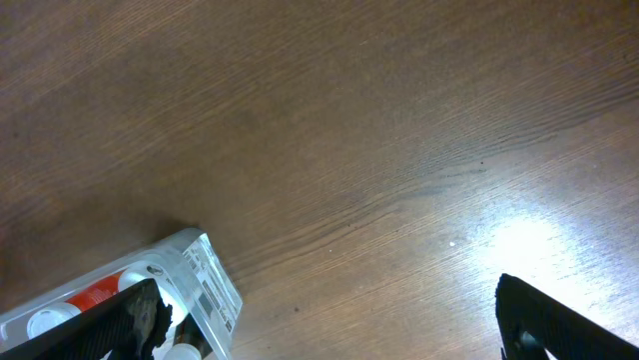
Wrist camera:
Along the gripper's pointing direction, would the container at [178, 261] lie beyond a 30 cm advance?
No

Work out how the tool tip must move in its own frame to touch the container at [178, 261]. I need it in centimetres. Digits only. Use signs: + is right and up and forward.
(-11.9, -10.7, 14.9)

